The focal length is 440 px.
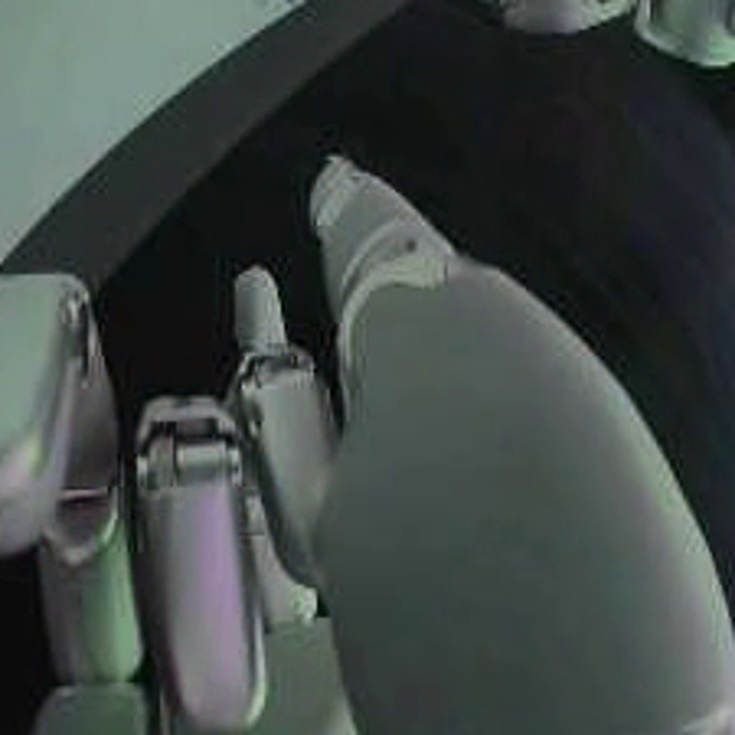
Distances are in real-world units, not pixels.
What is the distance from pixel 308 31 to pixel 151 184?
0.191m

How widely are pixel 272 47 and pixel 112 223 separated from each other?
175mm

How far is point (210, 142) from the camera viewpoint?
33.5cm

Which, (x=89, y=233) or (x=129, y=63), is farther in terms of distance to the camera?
(x=89, y=233)

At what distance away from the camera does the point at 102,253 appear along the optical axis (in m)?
0.275

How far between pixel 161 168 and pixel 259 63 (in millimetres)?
109

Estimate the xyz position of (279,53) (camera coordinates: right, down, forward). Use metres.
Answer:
(-0.078, -0.218, 0.342)

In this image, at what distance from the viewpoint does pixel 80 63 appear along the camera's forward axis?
0.502 feet

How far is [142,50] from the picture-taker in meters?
0.187

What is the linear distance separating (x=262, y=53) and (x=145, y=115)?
0.135 metres

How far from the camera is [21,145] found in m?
0.148

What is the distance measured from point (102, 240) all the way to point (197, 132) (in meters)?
0.098

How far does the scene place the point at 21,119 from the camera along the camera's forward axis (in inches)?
5.48

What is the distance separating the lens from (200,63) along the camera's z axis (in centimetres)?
24.3

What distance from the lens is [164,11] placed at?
0.598 feet

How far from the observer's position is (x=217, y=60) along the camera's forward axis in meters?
0.266

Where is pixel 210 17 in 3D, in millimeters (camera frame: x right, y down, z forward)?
(-94, -165, 220)

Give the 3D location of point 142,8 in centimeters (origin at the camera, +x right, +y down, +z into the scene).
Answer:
(-10.9, -13.6, 16.7)

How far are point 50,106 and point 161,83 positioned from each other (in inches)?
3.22
